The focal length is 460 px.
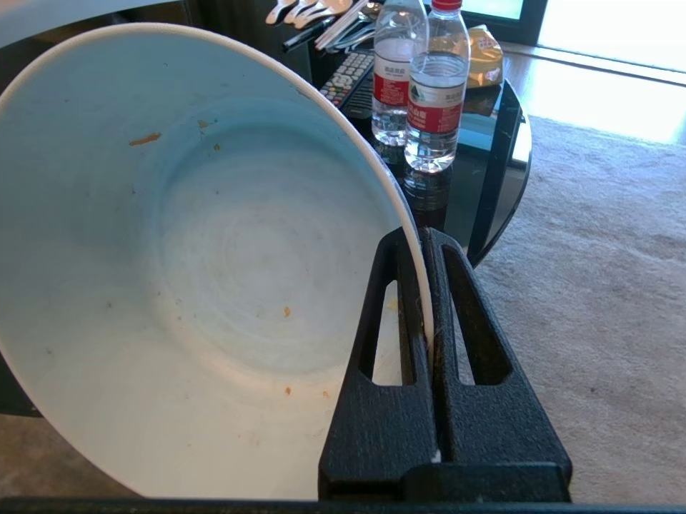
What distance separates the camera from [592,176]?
1.223 meters

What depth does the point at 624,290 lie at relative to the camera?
3.153 feet

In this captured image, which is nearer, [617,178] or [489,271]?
[489,271]

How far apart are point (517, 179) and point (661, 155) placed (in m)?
1.035

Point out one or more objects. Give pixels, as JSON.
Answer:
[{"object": "dish", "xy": [159, 271]}]

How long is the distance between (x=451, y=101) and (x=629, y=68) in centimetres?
153.4

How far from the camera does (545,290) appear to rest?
97.4 centimetres

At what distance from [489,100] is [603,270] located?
1.839 ft

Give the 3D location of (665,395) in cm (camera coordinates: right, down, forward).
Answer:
(59.9, 25.8, 79.6)

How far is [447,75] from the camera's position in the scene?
0.480 m

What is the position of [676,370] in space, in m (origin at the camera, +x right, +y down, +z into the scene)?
(0.645, 0.219, 0.828)

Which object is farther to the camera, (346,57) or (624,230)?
(624,230)

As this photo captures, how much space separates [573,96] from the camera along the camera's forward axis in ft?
4.935

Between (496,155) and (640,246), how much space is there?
69.8 centimetres

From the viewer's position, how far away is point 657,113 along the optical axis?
1.411 metres

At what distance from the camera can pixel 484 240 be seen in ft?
1.590

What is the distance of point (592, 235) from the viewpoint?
107.5cm

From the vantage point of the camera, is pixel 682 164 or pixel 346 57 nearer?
pixel 346 57
